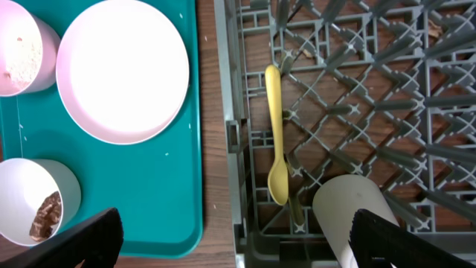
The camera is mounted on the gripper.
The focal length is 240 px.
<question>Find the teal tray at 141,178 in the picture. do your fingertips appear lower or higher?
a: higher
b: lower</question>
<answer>b</answer>
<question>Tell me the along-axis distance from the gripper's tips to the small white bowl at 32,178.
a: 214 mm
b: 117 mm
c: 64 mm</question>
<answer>a</answer>
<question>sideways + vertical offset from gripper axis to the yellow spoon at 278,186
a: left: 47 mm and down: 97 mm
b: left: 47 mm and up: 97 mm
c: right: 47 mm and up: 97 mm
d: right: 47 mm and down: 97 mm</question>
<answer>d</answer>
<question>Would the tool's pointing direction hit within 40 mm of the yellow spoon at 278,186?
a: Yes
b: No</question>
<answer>b</answer>
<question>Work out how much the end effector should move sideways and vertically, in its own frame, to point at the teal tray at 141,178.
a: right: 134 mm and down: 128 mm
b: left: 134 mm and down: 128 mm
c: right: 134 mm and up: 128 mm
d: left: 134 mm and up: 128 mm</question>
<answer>b</answer>
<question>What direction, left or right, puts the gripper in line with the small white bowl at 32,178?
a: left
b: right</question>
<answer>a</answer>
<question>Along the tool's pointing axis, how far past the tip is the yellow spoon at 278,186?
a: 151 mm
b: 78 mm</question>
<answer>a</answer>
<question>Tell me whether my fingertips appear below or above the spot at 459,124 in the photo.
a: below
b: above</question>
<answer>a</answer>
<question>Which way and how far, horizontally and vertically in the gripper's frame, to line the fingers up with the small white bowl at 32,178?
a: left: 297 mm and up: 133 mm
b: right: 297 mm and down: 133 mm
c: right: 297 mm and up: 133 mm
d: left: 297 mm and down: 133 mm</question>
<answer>d</answer>
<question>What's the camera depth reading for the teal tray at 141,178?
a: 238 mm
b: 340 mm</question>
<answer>b</answer>
